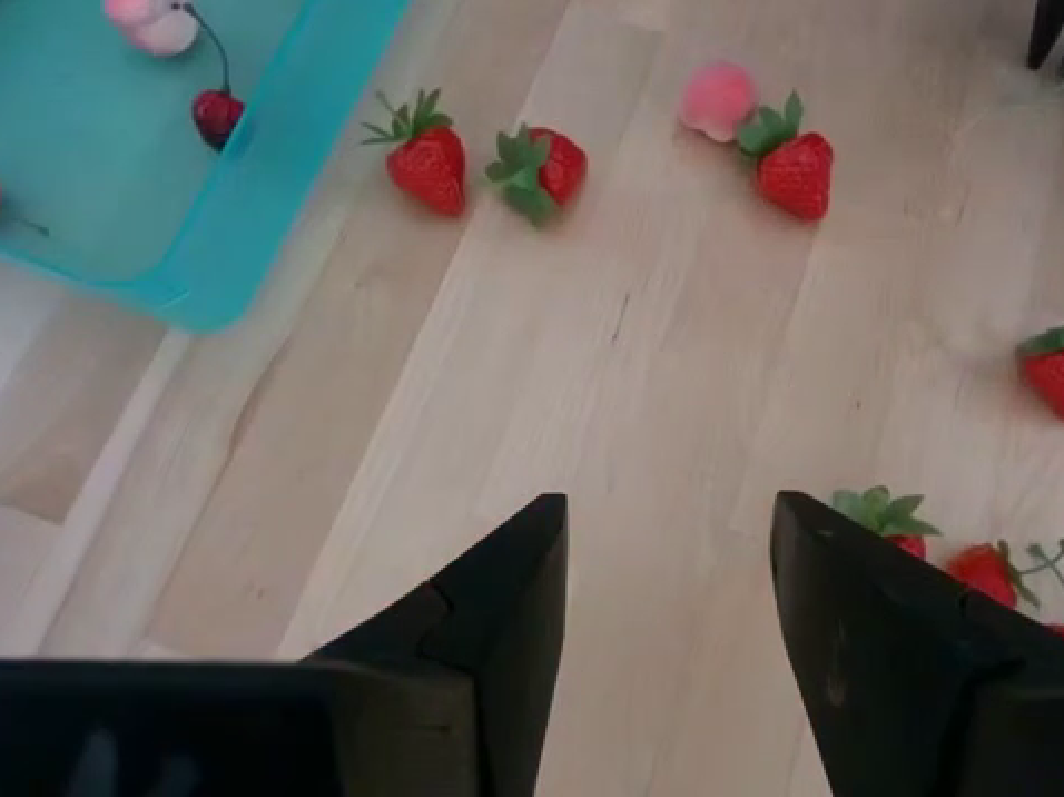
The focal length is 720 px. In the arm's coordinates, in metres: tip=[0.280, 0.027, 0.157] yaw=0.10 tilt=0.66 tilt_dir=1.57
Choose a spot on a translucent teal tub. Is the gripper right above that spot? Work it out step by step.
Translucent teal tub: at (54, 105)
Where the gripper would land: (582, 593)
Error right in the image ~ -0.227 m
Error up in the image ~ 0.200 m
Image right, in the arm's axes = (cos(yaw), sin(yaw)) = (cos(0.10), sin(0.10)) = (0.995, 0.100)
Image up, in the arm's axes = (-sin(yaw), cos(yaw)) = (-0.100, 0.995)
Move = error right * image right + error up * image up = -0.227 * (0.995, 0.100) + 0.200 * (-0.100, 0.995) = (-0.246, 0.176) m
Target = tip + move = (0.280, 0.027) + (-0.246, 0.176) = (0.034, 0.203) m
Length of the move = sqrt((-0.246)**2 + 0.176**2) = 0.302 m
Lined up (within 0.02 m)? 0.302 >= 0.02, so no
